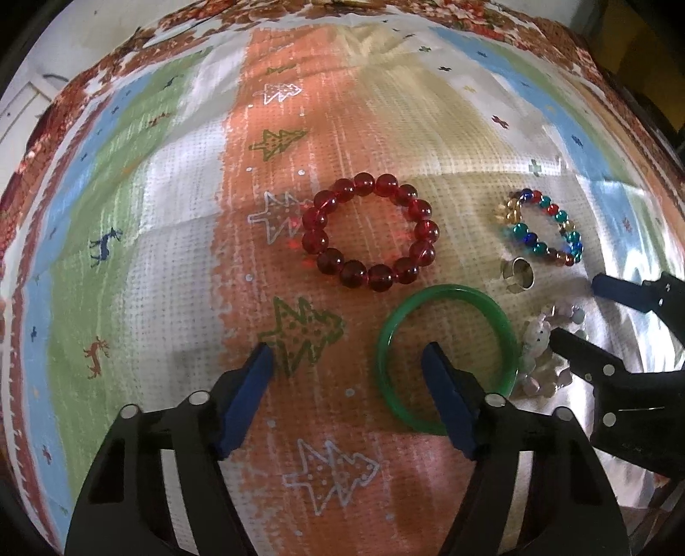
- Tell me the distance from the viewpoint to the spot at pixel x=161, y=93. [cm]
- 20.5 cm.
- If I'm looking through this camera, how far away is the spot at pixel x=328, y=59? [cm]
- 21.5 cm.
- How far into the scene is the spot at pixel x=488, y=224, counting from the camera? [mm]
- 139 mm.
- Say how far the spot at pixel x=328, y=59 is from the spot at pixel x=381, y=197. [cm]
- 21.7 cm.
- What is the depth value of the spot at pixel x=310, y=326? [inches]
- 4.7 in.
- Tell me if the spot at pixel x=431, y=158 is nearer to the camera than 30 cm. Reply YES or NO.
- YES.
